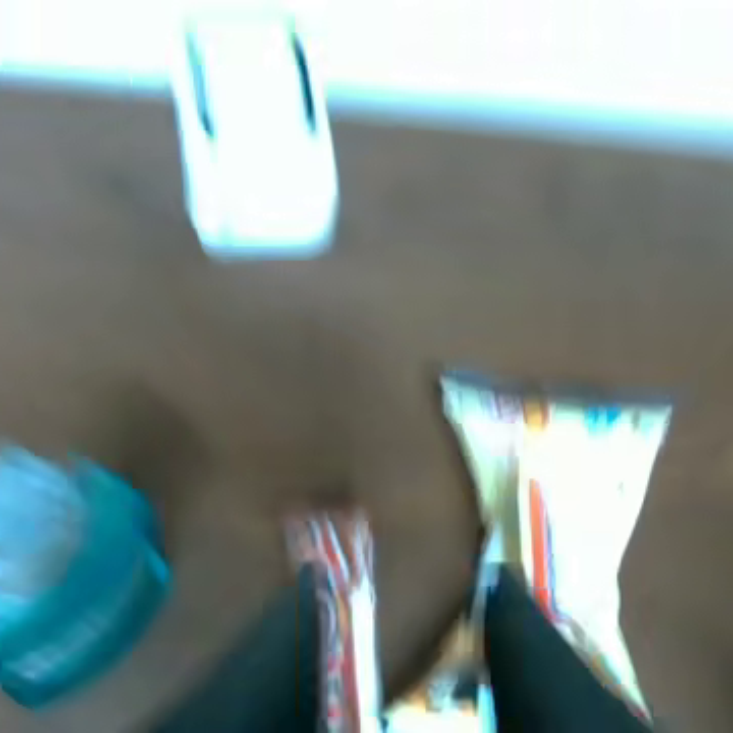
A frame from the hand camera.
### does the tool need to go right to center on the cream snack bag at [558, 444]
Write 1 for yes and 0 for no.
1

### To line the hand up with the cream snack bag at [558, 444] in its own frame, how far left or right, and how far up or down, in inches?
The gripper should go 3.3in right and 4.4in down.

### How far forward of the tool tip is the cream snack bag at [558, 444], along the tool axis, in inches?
Something like 8.5in.

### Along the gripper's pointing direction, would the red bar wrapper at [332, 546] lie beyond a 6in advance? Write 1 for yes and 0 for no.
1

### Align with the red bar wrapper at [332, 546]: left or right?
Left, I think.

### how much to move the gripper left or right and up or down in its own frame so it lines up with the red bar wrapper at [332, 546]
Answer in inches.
You'd move 1.3in left and 6.5in down.

